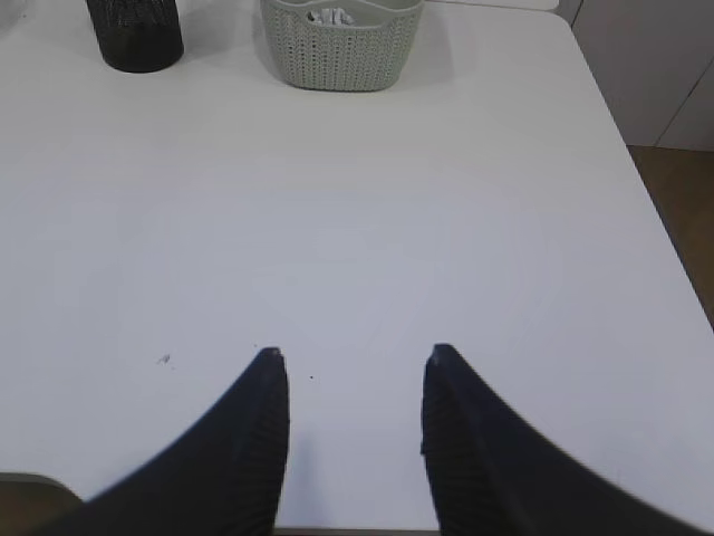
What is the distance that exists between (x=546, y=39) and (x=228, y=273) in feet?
1.56

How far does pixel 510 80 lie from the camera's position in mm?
585

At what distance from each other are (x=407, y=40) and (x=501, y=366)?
0.31 m

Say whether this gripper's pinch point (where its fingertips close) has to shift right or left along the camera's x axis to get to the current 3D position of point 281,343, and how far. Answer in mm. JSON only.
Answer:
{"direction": "left", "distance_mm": 51}

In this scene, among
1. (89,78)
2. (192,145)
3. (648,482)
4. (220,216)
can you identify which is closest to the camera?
(648,482)

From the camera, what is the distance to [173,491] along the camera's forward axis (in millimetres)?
68

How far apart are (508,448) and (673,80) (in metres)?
1.60

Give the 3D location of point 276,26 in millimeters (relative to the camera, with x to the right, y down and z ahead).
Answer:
(-74, -198, 494)

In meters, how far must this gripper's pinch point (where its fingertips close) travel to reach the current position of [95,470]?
0.26

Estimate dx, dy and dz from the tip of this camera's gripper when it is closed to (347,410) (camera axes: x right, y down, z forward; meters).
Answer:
(-0.006, 0.077, 0.223)

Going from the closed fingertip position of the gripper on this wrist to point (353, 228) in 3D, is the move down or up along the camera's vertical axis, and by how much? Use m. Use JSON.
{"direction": "up", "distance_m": 0.040}

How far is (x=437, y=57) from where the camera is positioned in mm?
604

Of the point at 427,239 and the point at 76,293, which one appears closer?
the point at 76,293

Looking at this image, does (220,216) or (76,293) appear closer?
(76,293)

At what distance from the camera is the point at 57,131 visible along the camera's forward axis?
1.564 ft

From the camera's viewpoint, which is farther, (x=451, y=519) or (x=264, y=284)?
(x=264, y=284)

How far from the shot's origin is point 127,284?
1.271 ft

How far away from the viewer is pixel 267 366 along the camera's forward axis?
10.4 centimetres

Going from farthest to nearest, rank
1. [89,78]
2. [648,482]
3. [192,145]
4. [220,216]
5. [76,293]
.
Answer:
1. [89,78]
2. [192,145]
3. [220,216]
4. [76,293]
5. [648,482]

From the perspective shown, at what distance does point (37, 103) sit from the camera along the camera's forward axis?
49.6 cm

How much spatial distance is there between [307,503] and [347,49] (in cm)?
37.7

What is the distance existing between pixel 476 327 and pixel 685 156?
4.982 ft

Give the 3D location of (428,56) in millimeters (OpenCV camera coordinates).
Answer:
(77, -209, 604)

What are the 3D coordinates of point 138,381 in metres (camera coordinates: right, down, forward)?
(-0.138, 0.084, 0.345)

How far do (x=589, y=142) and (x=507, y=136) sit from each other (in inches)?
3.15

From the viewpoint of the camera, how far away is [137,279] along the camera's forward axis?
0.39 metres

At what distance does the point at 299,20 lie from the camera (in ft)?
1.57
